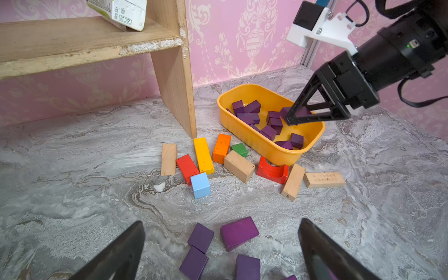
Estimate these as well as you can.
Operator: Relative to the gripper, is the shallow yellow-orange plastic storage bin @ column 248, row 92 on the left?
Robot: no
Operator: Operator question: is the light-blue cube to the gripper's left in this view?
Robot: yes
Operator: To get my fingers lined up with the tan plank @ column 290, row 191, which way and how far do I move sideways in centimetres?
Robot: 12.8 centimetres right
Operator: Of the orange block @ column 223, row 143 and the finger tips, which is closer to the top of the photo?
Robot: the orange block @ column 223, row 143
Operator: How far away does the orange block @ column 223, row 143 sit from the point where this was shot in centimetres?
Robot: around 35.1 centimetres
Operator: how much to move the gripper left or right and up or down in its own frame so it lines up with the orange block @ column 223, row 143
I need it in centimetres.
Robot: 0.2 centimetres right and 8.2 centimetres down
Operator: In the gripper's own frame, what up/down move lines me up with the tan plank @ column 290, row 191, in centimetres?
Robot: 13.1 centimetres down
